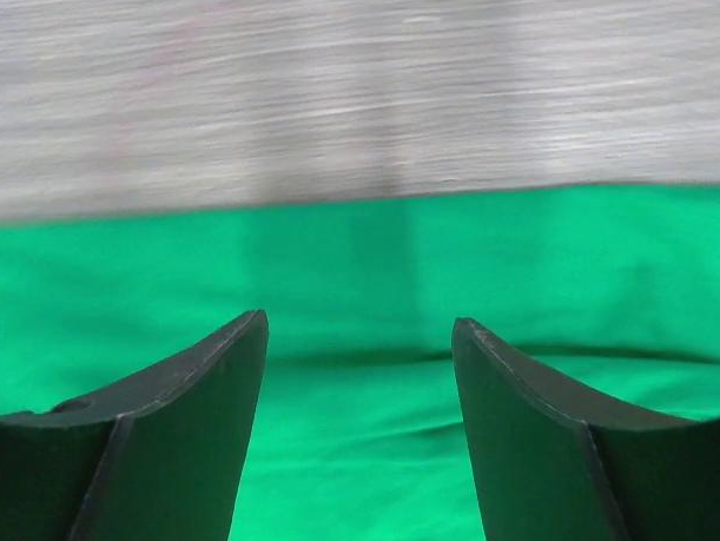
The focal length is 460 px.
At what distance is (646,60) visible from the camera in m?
0.18

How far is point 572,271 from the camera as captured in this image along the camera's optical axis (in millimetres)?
196

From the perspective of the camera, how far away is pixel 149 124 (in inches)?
7.94

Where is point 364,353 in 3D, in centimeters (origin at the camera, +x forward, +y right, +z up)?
(20.8, 0.2, -3.7)

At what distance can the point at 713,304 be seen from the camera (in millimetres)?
194

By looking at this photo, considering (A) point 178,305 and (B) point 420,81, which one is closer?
(B) point 420,81

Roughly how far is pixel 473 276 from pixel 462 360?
0.222 feet

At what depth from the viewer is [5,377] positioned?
227mm

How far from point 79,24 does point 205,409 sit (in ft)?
0.62

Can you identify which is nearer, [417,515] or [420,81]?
[420,81]

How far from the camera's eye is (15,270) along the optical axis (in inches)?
8.38

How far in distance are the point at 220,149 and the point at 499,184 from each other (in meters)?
0.12

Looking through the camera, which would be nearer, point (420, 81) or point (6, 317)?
point (420, 81)

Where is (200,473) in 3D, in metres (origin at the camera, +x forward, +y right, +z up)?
(0.093, -0.032, -0.041)

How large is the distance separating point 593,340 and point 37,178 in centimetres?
26.1

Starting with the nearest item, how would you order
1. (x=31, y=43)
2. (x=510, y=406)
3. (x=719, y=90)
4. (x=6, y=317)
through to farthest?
1. (x=510, y=406)
2. (x=719, y=90)
3. (x=31, y=43)
4. (x=6, y=317)

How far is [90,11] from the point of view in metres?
0.20

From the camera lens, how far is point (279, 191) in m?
0.20

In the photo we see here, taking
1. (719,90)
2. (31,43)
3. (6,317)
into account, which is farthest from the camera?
(6,317)

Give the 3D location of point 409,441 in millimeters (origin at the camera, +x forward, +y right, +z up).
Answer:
(212, 23, -79)

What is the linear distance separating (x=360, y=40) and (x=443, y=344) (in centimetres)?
13.3

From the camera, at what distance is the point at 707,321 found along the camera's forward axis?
195 millimetres

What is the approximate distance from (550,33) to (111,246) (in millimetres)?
208
